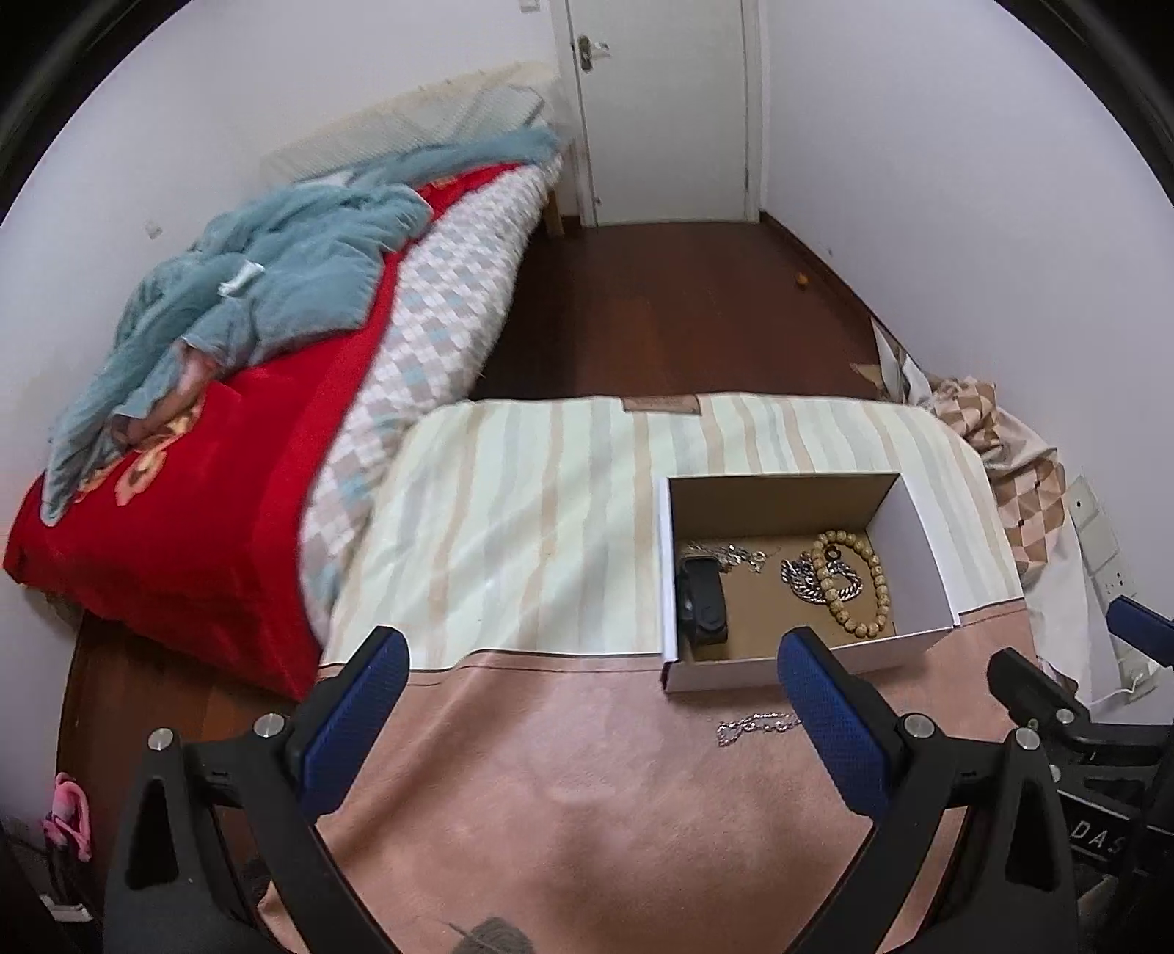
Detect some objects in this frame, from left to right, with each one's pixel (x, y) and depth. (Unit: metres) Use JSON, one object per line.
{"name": "bed", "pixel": [226, 539], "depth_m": 0.317}
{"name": "checkered cloth", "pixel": [455, 287], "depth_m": 0.629}
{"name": "black watch", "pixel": [701, 605], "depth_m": 0.244}
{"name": "silver chain bracelet", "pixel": [727, 733], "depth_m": 0.244}
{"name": "silver chain bracelet", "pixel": [728, 556], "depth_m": 0.320}
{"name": "white cardboard box", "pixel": [785, 513], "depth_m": 0.303}
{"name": "silver chain bracelet", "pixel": [800, 574], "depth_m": 0.302}
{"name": "beaded bracelet", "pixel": [827, 540], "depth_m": 0.310}

